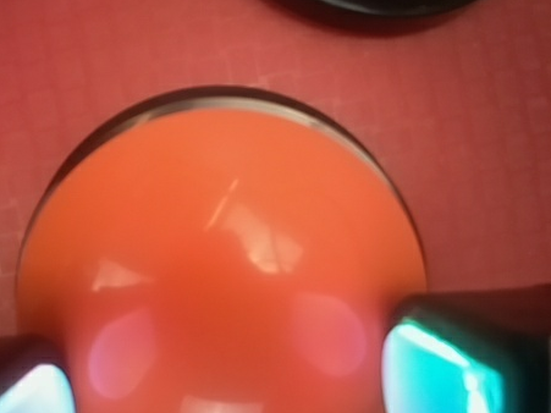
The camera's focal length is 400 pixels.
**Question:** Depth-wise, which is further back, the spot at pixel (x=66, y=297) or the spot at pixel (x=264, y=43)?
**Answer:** The spot at pixel (x=264, y=43)

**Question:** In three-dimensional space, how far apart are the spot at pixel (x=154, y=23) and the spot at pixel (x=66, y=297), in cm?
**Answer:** 6.7 centimetres

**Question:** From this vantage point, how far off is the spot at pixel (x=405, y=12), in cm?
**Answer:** 9.0 centimetres

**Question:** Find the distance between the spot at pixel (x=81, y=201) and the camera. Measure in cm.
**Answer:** 6.3 centimetres

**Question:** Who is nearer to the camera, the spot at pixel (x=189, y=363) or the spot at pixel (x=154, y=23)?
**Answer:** The spot at pixel (x=189, y=363)

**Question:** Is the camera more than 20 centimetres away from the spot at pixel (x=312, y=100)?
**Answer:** No

